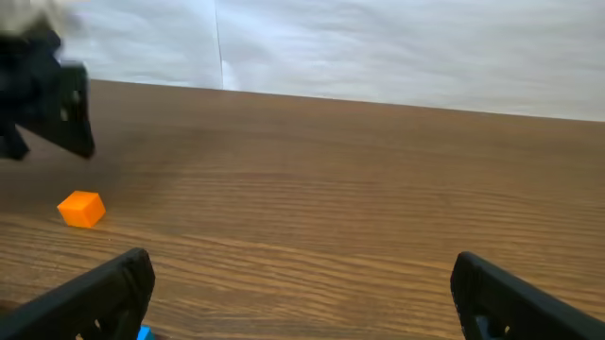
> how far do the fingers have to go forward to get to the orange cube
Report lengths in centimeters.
roughly 17.5cm
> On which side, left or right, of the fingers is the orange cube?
left
